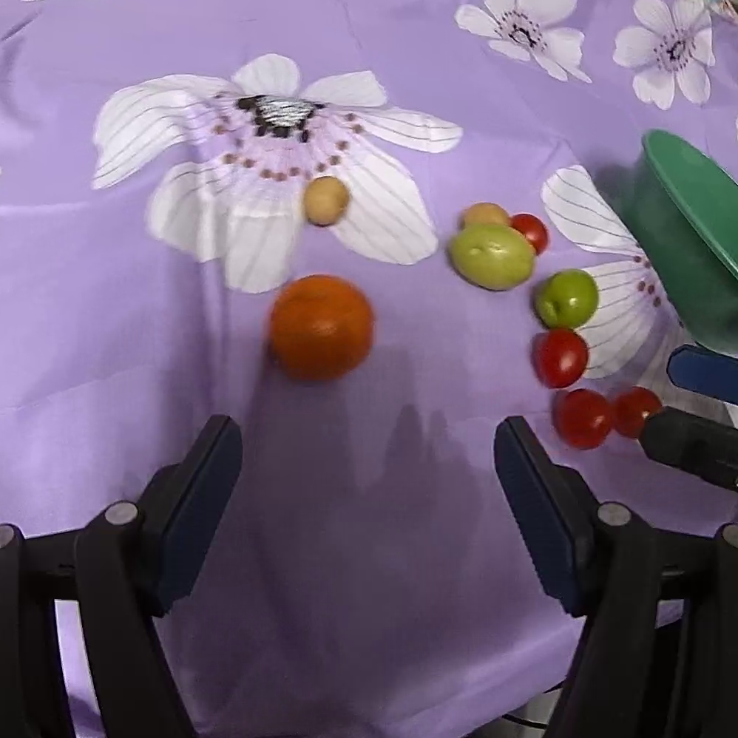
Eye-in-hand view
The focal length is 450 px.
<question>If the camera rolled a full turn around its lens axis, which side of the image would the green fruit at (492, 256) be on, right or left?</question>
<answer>Right</answer>
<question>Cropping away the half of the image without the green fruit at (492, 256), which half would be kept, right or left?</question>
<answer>Right</answer>
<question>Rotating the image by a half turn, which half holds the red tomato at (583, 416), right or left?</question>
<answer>Left</answer>
